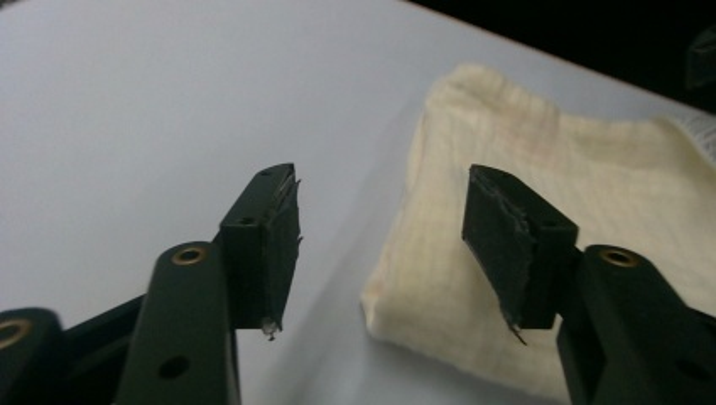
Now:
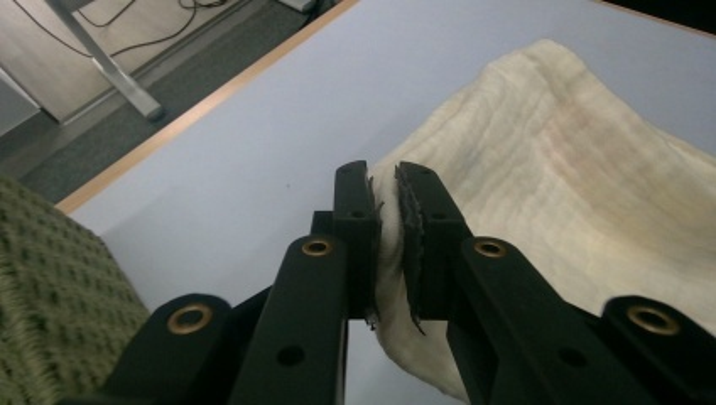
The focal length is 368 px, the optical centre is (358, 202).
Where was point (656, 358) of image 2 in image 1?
on the gripper
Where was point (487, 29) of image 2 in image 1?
[254, 35]
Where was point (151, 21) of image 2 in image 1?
out of view
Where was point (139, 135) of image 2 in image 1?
out of view
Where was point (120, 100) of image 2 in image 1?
out of view
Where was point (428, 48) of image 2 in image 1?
[152, 60]
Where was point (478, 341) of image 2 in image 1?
on the gripper
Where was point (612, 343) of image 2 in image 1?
on the gripper
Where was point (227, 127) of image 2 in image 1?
out of view
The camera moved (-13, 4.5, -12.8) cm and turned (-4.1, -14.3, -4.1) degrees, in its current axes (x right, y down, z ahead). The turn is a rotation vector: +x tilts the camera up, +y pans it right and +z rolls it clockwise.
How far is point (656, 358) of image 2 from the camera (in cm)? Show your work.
Same point in image 1: it moves with the camera, so can't triangulate
Estimated depth: about 5.2 cm
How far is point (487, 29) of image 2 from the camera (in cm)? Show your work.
Same point in image 1: (254, 35)
Lens distortion: small
With the camera's turn undone = (254, 35) rotated by (4.1, 14.3, 4.1) degrees = (359, 5)
Shift in x = 359 - 487 = -128 px
Pixels from centre = 359 - 358 = 1 px
Depth = (focal length * move right - pixels from centre * move ahead) / shift = (368 * (-13) - 1 * (-12.8)) / (-128) = (-4784 - (-12.8)) / (-128) = -4771.2 / (-128) = 37.3 cm
